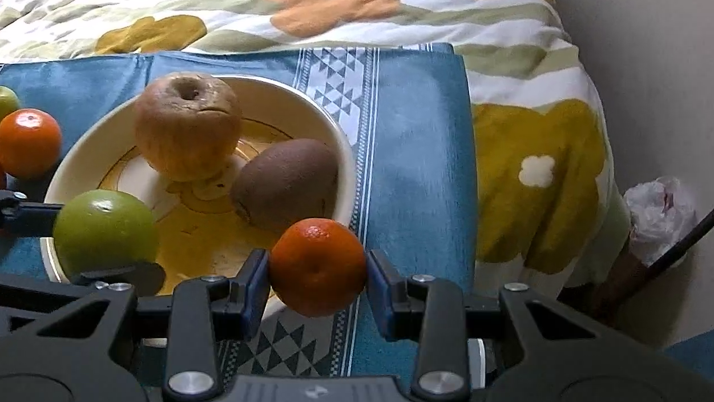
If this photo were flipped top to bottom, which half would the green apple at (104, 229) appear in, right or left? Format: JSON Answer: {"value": "left"}
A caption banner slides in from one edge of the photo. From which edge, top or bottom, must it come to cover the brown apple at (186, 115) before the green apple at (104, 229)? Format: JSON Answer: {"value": "top"}
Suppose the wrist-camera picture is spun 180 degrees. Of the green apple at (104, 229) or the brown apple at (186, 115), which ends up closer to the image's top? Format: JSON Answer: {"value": "the green apple"}
